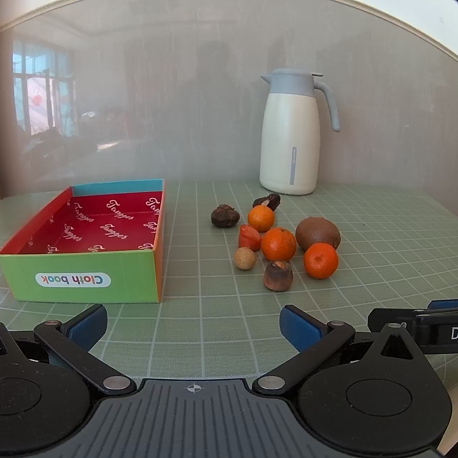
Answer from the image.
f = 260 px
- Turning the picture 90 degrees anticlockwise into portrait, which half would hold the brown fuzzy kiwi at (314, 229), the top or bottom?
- top
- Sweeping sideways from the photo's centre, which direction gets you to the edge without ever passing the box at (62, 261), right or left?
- right
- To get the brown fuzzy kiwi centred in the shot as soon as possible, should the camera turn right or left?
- right
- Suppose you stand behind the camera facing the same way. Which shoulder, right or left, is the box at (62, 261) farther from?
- right
